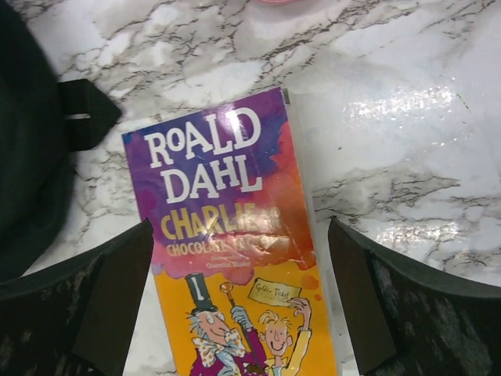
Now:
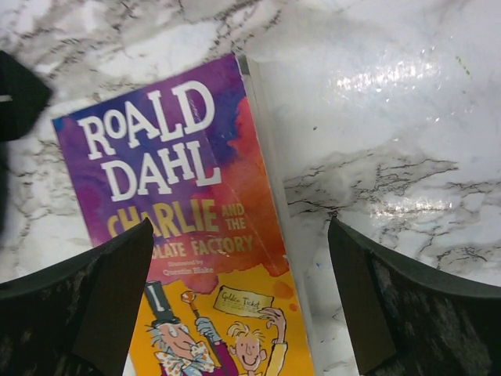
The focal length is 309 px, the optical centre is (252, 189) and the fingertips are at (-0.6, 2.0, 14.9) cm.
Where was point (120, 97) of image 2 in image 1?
[182, 118]
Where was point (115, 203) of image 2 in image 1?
[169, 205]
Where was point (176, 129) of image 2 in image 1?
[227, 145]
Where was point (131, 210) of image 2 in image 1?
[182, 211]
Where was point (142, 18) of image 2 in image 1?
[202, 56]
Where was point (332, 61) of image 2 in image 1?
[355, 94]
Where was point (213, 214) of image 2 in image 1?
[253, 216]
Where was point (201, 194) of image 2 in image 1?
[244, 199]
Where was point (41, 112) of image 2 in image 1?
[111, 128]
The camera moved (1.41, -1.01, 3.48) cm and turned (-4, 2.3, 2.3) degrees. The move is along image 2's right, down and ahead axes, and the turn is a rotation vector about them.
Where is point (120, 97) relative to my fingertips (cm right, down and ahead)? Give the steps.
Same point in image 1: (182, 118)
Lens distortion: small
Corrected for the turn = (182, 118) rotated by (4, -2.3, -2.3) degrees = (164, 97)
Disparity in x = 164 - 120 = 44 px
Pixels from centre = 164 - 252 = -88 px
Depth = (focal length * move right - pixels from centre * move ahead) / disparity = (309 * 1.41 - (-88) * 3.48) / 44 = (435.69 - (-306.24)) / 44 = 741.93 / 44 = 16.9 cm
Right of the camera = (x - centre x) * depth / focal length = (120 - 252) * 16.9 / 309 = -7.2 cm
Down from the camera = (y - centre y) * depth / focal length = (97 - 189) * 16.9 / 309 = -5.0 cm
From the fingertips = (right, down, depth) - fingertips = (-7.2, -5.0, 16.9) - (-0.6, 2.0, 14.9) = (-6.6, -7.0, 2.0) cm
Between the fingers? no
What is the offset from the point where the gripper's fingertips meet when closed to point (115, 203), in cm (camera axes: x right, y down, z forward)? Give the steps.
Same point in image 1: (169, 205)
Lens distortion: small
Corrected for the turn = (169, 205) rotated by (4, -2.3, -2.3) degrees = (156, 187)
Disparity in x = 156 - 115 = 41 px
Pixels from centre = 156 - 252 = -96 px
Depth = (focal length * move right - pixels from centre * move ahead) / disparity = (309 * 1.41 - (-96) * 3.48) / 41 = (435.69 - (-334.08)) / 41 = 769.77 / 41 = 18.8 cm
Right of the camera = (x - centre x) * depth / focal length = (115 - 252) * 18.8 / 309 = -8.3 cm
Down from the camera = (y - centre y) * depth / focal length = (203 - 189) * 18.8 / 309 = 0.9 cm
From the fingertips = (right, down, depth) - fingertips = (-8.3, 0.9, 18.8) - (-0.6, 2.0, 14.9) = (-7.7, -1.1, 3.9) cm
Between the fingers? no
